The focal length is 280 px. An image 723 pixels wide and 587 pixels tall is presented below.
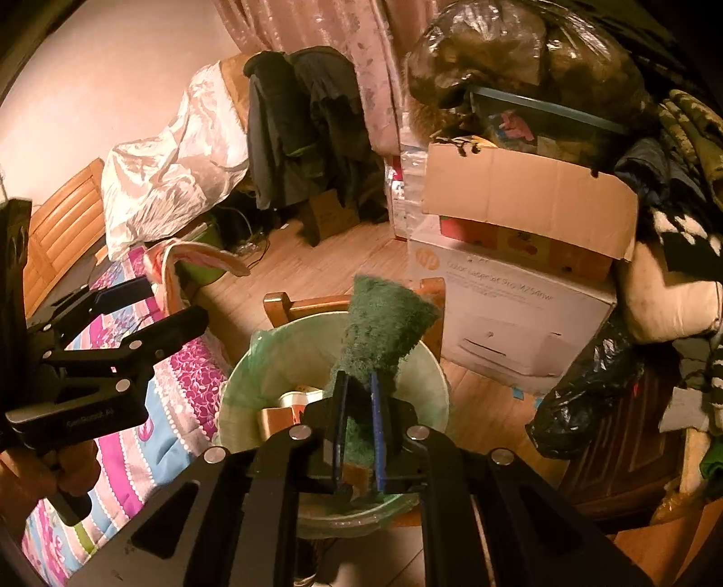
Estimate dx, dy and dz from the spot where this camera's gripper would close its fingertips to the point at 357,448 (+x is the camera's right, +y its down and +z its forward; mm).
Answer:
(-3, 33, -4)

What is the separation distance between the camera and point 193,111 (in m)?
1.162

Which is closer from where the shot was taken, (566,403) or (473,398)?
(566,403)

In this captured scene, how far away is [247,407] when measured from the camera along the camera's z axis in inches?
12.49

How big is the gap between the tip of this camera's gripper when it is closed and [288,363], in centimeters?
25.7

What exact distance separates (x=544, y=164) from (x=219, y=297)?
4.770ft

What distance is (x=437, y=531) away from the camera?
4.2 cm

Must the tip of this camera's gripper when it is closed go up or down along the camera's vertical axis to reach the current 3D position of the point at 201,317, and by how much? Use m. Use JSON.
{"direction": "up", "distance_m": 0.031}

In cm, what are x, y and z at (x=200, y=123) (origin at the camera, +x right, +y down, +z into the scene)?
(-93.7, -108.0, 115.7)

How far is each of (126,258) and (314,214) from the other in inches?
37.90

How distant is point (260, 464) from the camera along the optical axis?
0.062 m

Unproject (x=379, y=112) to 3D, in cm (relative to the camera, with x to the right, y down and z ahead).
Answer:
(7.4, -78.2, 90.6)

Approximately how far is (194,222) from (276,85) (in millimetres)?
805

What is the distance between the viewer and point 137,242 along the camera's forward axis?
0.937 m

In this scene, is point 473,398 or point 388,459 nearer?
point 388,459

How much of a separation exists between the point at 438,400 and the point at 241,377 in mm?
232

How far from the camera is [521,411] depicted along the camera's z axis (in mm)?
700

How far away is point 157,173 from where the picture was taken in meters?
1.046

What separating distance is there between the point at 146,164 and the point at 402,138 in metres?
1.394

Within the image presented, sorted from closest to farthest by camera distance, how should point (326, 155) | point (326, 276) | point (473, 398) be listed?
point (473, 398) < point (326, 155) < point (326, 276)

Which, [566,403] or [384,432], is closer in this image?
[384,432]

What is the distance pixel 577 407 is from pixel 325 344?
0.549 m

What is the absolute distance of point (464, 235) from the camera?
57.5 cm

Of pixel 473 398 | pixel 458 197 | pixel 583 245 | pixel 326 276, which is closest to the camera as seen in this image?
pixel 583 245

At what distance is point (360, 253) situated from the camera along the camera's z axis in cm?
138.7

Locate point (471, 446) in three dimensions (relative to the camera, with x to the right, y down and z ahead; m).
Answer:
(0.311, 0.390, 0.670)

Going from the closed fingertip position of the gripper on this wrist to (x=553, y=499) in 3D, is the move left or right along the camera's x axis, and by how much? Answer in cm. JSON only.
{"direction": "right", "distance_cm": 4.7}
